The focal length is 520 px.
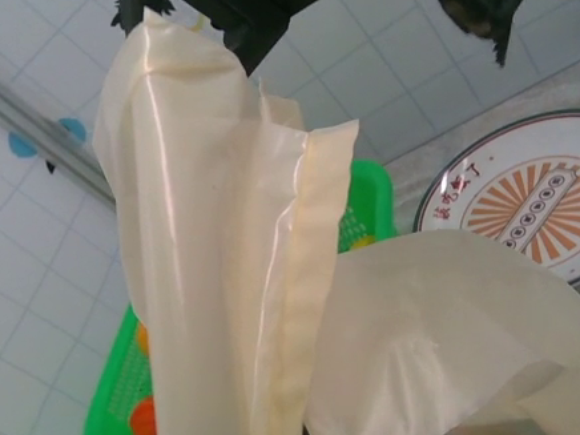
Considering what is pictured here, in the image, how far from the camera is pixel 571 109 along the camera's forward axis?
47.7 cm

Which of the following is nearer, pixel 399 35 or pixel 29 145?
pixel 399 35

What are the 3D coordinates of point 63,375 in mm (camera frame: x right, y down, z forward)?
(-287, 200, 632)

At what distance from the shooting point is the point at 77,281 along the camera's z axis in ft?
2.323

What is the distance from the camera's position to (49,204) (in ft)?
2.369

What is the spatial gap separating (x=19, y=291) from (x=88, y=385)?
149 millimetres

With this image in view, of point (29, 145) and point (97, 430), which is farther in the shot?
point (29, 145)

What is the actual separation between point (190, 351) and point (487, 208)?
467 mm

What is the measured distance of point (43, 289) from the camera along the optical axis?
0.659 metres

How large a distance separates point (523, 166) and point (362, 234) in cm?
16.3

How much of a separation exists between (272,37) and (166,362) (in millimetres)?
146

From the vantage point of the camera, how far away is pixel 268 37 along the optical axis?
186mm

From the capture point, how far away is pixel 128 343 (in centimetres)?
60.9

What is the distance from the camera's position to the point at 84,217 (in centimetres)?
76.2

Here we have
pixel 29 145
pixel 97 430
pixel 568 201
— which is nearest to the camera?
pixel 568 201

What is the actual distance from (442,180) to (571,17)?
0.248 m

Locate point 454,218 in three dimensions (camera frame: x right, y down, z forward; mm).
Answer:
(155, 1, 508)

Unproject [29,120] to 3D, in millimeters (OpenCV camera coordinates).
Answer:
(-372, -139, 719)

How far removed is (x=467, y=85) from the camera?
66.1 cm

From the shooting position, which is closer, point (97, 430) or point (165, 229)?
point (165, 229)

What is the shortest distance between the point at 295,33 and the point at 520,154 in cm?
29.2

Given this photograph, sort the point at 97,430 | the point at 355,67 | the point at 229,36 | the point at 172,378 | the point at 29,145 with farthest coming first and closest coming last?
the point at 29,145
the point at 355,67
the point at 97,430
the point at 229,36
the point at 172,378

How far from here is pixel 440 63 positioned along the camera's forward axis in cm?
64.4
